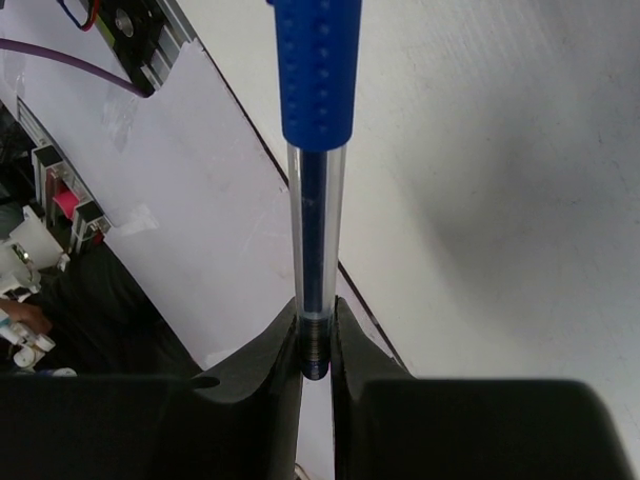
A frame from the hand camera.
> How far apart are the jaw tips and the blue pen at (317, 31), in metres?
~0.103 metres
